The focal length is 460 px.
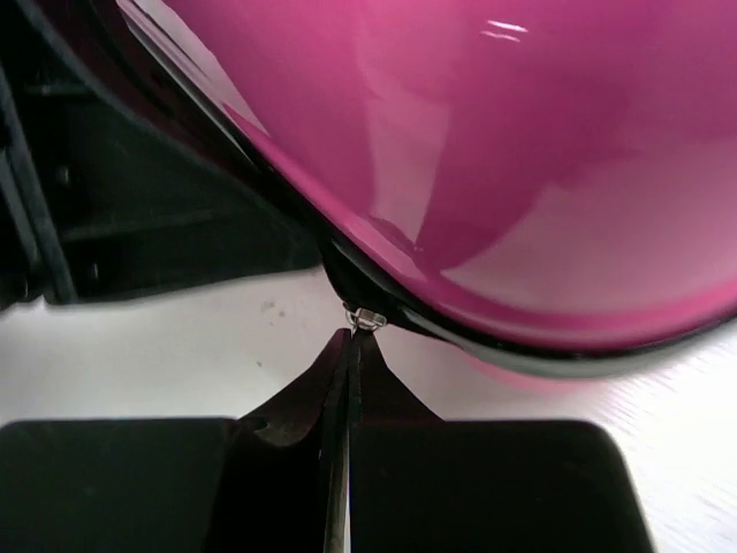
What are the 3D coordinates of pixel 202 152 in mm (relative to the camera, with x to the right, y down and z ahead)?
(-44, -33, 119)

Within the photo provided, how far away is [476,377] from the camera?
0.236 metres

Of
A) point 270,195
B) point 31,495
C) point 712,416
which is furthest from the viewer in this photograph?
point 712,416

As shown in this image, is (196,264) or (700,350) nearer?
(196,264)

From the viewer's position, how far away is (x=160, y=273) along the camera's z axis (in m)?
0.137

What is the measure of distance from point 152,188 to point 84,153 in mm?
18

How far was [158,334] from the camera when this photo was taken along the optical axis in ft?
0.990

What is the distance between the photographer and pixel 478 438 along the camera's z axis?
33 mm

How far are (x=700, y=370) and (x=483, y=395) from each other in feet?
0.327

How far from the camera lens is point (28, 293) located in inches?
4.94

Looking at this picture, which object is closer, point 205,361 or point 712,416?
point 712,416

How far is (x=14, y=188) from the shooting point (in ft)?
0.370

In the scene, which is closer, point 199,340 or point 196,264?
point 196,264

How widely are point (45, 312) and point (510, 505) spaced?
0.400 metres

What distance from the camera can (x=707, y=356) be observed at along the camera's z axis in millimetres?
210

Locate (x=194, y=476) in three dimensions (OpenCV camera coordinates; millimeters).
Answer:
(-12, 14, 31)

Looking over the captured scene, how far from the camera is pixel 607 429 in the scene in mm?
210

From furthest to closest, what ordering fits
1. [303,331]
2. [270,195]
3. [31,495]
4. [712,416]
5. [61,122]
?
1. [303,331]
2. [712,416]
3. [270,195]
4. [61,122]
5. [31,495]

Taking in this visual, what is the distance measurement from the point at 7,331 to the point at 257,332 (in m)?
0.215

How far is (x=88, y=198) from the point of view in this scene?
0.403ft

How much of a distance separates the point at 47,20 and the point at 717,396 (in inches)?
10.80

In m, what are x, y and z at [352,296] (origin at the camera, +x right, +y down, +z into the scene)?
(-0.005, 0.005, 0.138)

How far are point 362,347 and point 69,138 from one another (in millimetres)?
92
